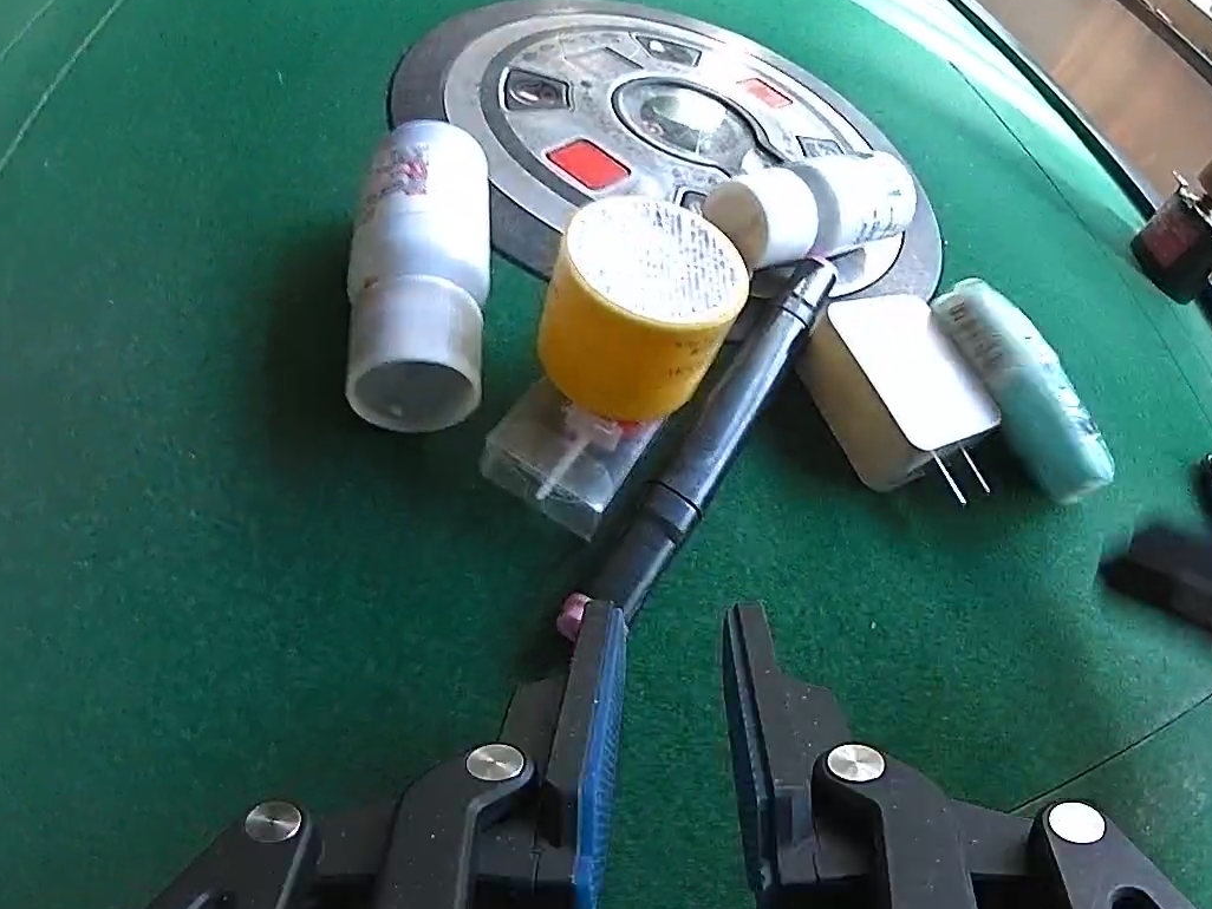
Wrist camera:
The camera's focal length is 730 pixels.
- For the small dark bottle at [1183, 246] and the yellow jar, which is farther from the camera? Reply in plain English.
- Checking the small dark bottle at [1183, 246] against the yellow jar, the farther from the camera turns out to be the small dark bottle.
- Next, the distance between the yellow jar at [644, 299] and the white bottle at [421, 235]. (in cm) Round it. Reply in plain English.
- Measured in 3D, the distance from the yellow jar at [644, 299] to the white bottle at [421, 235] is 5 cm.
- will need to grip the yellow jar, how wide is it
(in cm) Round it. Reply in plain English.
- The yellow jar is approximately 4 cm in width.
